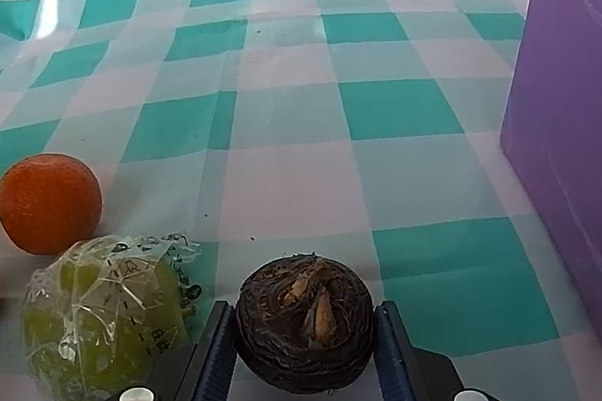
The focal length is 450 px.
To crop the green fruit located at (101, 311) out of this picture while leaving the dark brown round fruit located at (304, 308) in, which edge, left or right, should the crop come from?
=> left
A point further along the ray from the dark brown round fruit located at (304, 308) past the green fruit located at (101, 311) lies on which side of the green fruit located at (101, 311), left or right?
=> left
